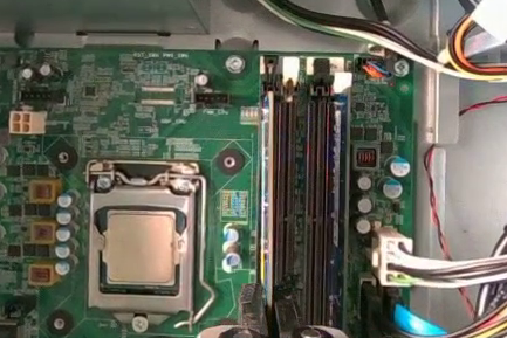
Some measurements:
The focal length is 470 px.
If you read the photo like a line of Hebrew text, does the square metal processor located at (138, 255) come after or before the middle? after
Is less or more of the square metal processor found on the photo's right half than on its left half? less
